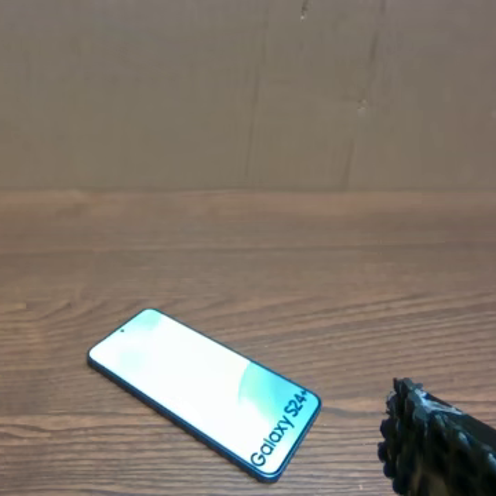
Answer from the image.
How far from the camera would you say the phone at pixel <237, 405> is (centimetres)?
29.4 centimetres.
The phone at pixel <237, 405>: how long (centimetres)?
15.6 centimetres.
